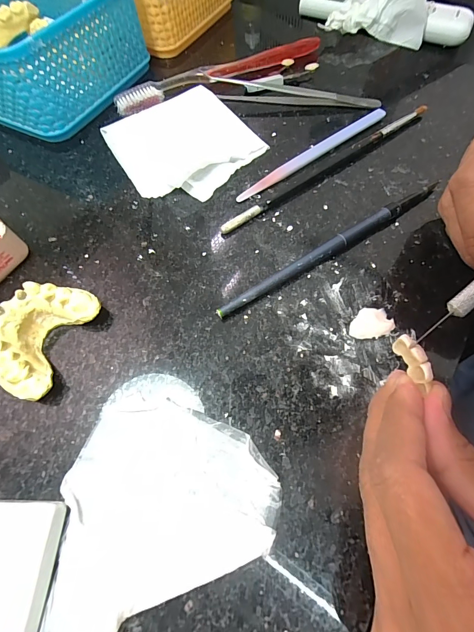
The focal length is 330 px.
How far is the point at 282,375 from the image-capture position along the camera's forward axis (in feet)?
0.542

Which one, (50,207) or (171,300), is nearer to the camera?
(171,300)

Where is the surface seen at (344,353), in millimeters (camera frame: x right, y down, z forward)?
(55, 18, 168)

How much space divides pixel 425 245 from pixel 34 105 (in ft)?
0.892

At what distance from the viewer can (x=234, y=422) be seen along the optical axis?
15.8 cm

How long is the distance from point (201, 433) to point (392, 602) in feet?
0.287

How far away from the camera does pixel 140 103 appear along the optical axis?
0.795ft

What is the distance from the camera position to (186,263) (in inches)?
7.61

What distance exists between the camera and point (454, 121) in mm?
229

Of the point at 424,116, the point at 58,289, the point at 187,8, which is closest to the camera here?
the point at 58,289

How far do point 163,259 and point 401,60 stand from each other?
33.8 centimetres

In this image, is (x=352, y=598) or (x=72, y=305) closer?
(x=352, y=598)

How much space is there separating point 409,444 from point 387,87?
0.393 metres

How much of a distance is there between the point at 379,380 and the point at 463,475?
0.167 feet

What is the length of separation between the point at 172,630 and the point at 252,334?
11.6 cm

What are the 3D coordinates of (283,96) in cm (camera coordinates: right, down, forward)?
(3.8, -17.6, 24.2)

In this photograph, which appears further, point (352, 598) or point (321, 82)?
point (321, 82)

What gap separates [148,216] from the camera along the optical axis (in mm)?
209

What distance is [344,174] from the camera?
214 mm

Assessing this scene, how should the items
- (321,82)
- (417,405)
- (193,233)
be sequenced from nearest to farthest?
(417,405) < (193,233) < (321,82)

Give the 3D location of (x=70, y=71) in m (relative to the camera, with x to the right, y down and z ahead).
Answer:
(-0.116, -0.171, 0.216)

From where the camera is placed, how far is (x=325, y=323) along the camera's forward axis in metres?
0.174

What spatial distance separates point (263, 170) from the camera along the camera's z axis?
218 millimetres
